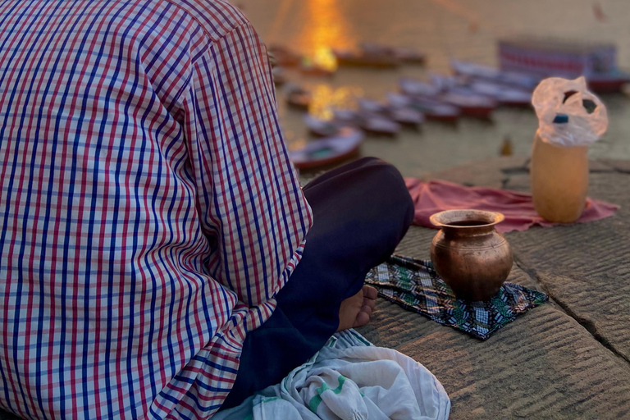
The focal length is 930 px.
> Which is the more faraway one, the maroon cloth or the patterned fabric mat?
The maroon cloth
> what is distance of the yellow plastic container @ column 559, row 180 to the camera
1.95 meters
> Camera distance of pixel column 132, row 219?
1.23 meters
> i need the depth for pixel column 428, row 329
1.57 meters
